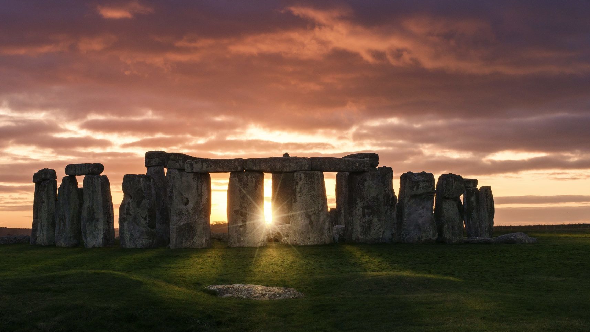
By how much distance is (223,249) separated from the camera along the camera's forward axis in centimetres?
3370

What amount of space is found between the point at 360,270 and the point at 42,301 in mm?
12311

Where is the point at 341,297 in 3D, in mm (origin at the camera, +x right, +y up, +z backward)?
(1433, -4090, -21472)

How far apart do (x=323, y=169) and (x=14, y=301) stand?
19.3 meters

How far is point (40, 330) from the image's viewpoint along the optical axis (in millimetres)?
17512

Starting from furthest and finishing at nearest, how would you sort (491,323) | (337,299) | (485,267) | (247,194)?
(247,194) → (485,267) → (337,299) → (491,323)

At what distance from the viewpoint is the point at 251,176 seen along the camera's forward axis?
1385 inches

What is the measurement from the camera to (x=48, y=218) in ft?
128

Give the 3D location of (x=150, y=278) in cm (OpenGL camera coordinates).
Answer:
(-520, -405, -2476)

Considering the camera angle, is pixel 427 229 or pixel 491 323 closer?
pixel 491 323

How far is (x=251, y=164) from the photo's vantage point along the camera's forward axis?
115 feet

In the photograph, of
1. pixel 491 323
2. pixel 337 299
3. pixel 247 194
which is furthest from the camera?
pixel 247 194

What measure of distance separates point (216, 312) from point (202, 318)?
1.83 feet

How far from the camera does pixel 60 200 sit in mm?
38092

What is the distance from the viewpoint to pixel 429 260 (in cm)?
2938

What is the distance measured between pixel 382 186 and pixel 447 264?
854 centimetres

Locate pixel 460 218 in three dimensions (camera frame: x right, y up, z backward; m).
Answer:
(8.88, -2.84, -36.94)

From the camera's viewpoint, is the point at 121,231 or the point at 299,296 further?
the point at 121,231

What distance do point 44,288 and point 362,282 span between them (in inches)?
401

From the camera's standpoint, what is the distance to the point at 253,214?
3506 cm

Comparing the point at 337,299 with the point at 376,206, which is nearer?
the point at 337,299

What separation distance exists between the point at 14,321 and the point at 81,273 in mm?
4914

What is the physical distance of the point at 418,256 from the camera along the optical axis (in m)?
30.8
